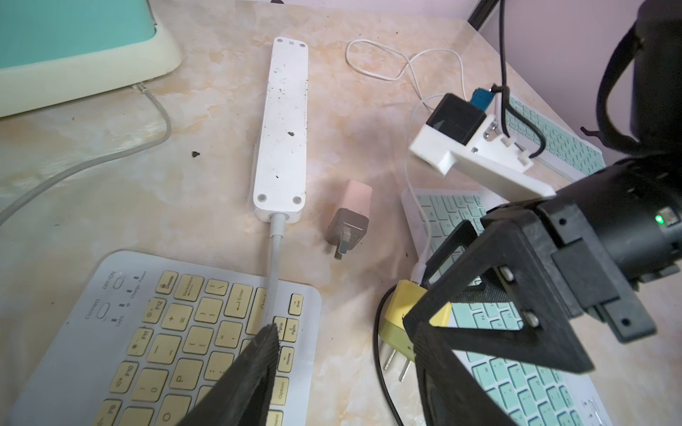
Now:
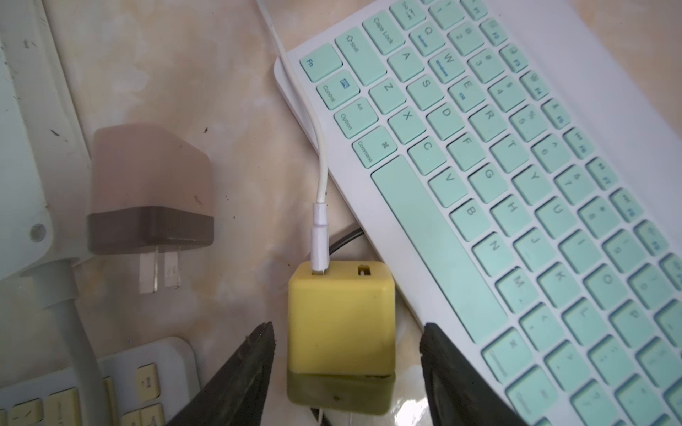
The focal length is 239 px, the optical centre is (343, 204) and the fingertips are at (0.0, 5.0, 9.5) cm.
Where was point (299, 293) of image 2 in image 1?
[405, 286]
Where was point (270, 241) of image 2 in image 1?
[373, 262]
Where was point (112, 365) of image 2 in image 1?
[276, 285]
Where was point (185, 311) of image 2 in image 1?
[322, 277]
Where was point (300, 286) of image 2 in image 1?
[407, 283]
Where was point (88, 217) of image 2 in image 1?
[336, 208]
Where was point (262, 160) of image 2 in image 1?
[381, 225]
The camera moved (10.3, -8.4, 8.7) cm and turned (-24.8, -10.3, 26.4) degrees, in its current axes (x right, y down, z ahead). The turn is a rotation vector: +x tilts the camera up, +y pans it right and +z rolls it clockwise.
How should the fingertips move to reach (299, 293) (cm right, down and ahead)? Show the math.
Match in image 1: (405, 286)
Lens distortion: small
Corrected for the turn = (405, 286) rotated by (24.8, 10.3, -26.4) degrees = (459, 137)
Parallax in x = 459 − 299 = 160 px
Pixels from centre = 459 − 343 = 116 px
Depth = (focal length × move right − pixels from centre × move ahead) ÷ parallax = (239 × 10.3 − 116 × 8.7) ÷ 160 = (2461.7 − 1009.2) ÷ 160 = 1452.5 ÷ 160 = 9.1 cm
Right of the camera ≈ -1.7 cm
Down from the camera ≈ 3.2 cm
From the fingertips = (right, down, depth) − fingertips = (-1.7, 3.2, 9.1) − (0.0, 5.0, 9.5) = (-1.7, -1.8, -0.4) cm
Between the fingers? no
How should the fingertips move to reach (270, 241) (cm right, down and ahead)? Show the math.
Match in image 1: (373, 262)
Lens distortion: small
Corrected for the turn = (373, 262) rotated by (24.8, 10.3, -26.4) degrees = (417, 130)
Parallax in x = 417 − 270 = 147 px
Pixels from centre = 417 − 343 = 74 px
Depth = (focal length × move right − pixels from centre × move ahead) ÷ parallax = (239 × 10.3 − 74 × 8.7) ÷ 147 = (2461.7 − 643.8) ÷ 147 = 1817.9 ÷ 147 = 12.4 cm
Right of the camera = (x − centre x) × depth ÷ focal length = (270 − 343) × 12.4 ÷ 239 = -3.8 cm
Down from the camera = (y − centre y) × depth ÷ focal length = (241 − 204) × 12.4 ÷ 239 = 1.9 cm
From the fingertips = (right, down, depth) − fingertips = (-3.8, 1.9, 12.4) − (0.0, 5.0, 9.5) = (-3.8, -3.1, 2.9) cm
Between the fingers? no
